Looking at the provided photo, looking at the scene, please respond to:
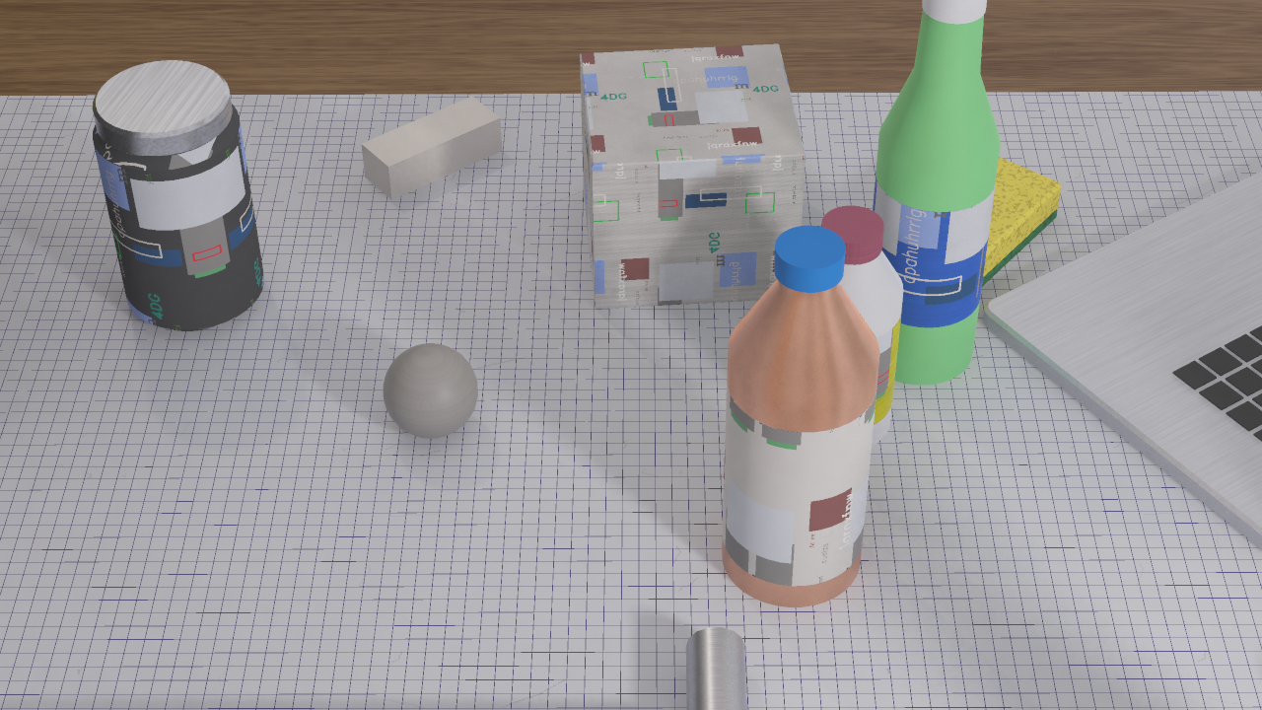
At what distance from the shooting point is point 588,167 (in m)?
1.160

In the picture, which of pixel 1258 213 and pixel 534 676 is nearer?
pixel 534 676

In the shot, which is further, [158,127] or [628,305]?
[628,305]

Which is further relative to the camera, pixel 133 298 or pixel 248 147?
pixel 248 147

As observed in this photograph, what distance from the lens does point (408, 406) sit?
1.064 meters

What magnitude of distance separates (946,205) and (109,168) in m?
0.426

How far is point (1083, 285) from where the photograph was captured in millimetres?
1165

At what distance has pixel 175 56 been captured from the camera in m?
2.880

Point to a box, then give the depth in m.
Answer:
[687,173], 1.113 m

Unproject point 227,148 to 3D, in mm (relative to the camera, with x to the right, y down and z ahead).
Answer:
(-209, -107, 1097)

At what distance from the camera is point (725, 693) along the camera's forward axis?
932 mm

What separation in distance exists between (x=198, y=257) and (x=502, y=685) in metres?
0.304

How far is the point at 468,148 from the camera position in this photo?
126.4 cm

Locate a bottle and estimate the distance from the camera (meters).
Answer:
[799, 429], 0.928 meters

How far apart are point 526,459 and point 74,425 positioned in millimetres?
238

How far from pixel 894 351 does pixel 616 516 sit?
6.33 inches

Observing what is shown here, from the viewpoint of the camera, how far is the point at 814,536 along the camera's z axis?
3.195 ft

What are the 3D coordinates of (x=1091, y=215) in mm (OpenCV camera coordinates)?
(268, -81, 1231)

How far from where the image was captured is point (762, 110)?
3.746 ft
